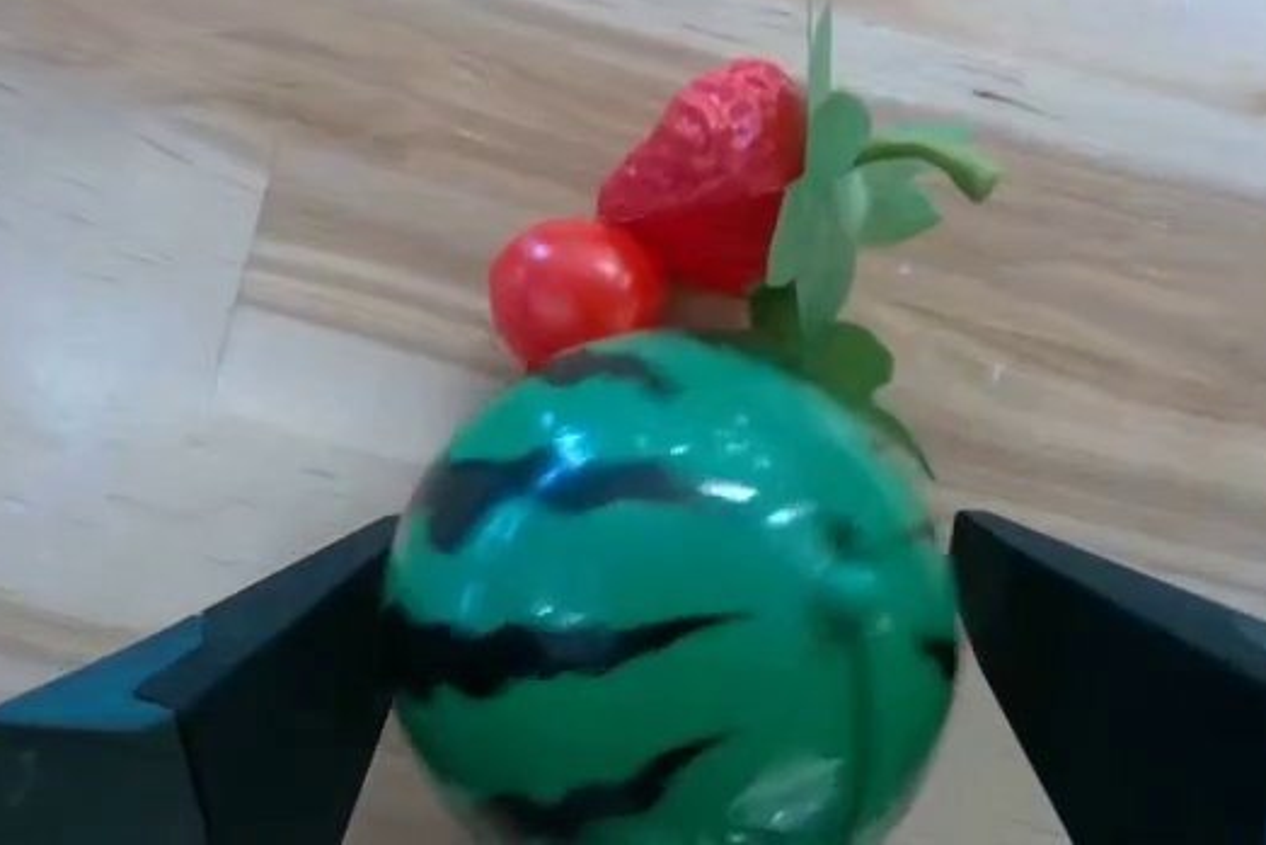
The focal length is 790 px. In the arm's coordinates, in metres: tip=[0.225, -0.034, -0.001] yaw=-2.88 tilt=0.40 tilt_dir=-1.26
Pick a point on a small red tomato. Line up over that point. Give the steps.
Small red tomato: pixel (574, 279)
Where the gripper would land: (693, 547)
Offset right in the picture ≈ -0.016 m
Offset up in the picture ≈ 0.037 m
Picture right, in the arm's axes = (cos(yaw), sin(yaw)) = (cos(-2.88), sin(-2.88)) = (-0.966, -0.259)
Picture up, in the arm's axes = (-sin(yaw), cos(yaw)) = (0.259, -0.966)
Move = offset right × picture right + offset up × picture up = -0.016 × (-0.966, -0.259) + 0.037 × (0.259, -0.966) = (0.025, -0.032) m
New position = tip + move = (0.225, -0.034) + (0.025, -0.032) = (0.250, -0.066) m
Length of the move = √(0.025² + (-0.032)²) = 0.041 m
Already lined up (within 0.02 m)? 0.041 ≥ 0.02, so no
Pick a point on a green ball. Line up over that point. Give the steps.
Green ball: pixel (671, 587)
Where the gripper would land: (693, 547)
Offset right in the picture ≈ -0.005 m
Offset up in the picture ≈ 0.001 m
Picture right, in the arm's axes = (cos(yaw), sin(yaw)) = (cos(-2.88), sin(-2.88)) = (-0.966, -0.259)
Picture up, in the arm's axes = (-sin(yaw), cos(yaw)) = (0.259, -0.966)
Move = offset right × picture right + offset up × picture up = -0.005 × (-0.966, -0.259) + 0.001 × (0.259, -0.966) = (0.005, 0.000) m
New position = tip + move = (0.225, -0.034) + (0.005, 0.000) = (0.230, -0.034) m
Length of the move = √(0.005² + 0.000²) = 0.005 m
Already lined up (within 0.02 m)? 0.005 < 0.02, so yes
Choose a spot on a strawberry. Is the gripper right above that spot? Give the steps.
Strawberry: pixel (693, 190)
Where the gripper would land: (693, 547)
Offset right in the picture ≈ -0.001 m
Offset up in the picture ≈ 0.048 m
Picture right, in the arm's axes = (cos(yaw), sin(yaw)) = (cos(-2.88), sin(-2.88)) = (-0.966, -0.259)
Picture up, in the arm's axes = (-sin(yaw), cos(yaw)) = (0.259, -0.966)
Move = offset right × picture right + offset up × picture up = -0.001 × (-0.966, -0.259) + 0.048 × (0.259, -0.966) = (0.013, -0.046) m
New position = tip + move = (0.225, -0.034) + (0.013, -0.046) = (0.238, -0.080) m
Length of the move = √(0.013² + (-0.046)²) = 0.048 m
Lined up (within 0.02 m)? 0.048 ≥ 0.02, so no
